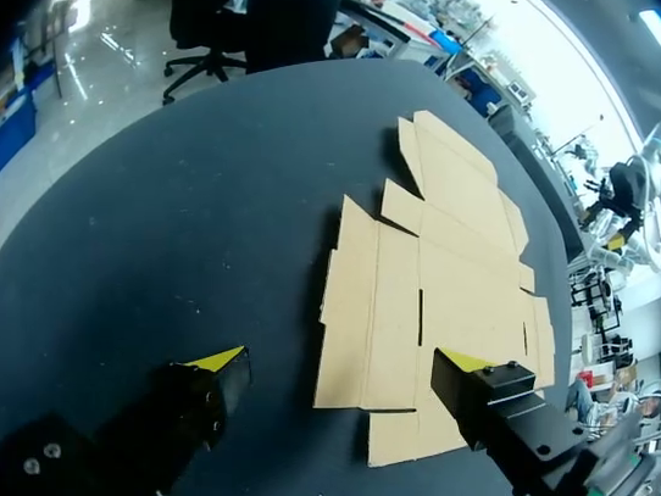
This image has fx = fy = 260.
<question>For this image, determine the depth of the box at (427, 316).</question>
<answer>19 cm</answer>
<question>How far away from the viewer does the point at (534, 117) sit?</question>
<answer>255 cm</answer>
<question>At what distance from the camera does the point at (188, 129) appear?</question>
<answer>17 cm</answer>
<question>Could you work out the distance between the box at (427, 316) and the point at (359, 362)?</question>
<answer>7 cm</answer>
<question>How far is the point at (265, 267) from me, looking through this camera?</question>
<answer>15 cm</answer>
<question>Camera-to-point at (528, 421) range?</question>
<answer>4 cm</answer>
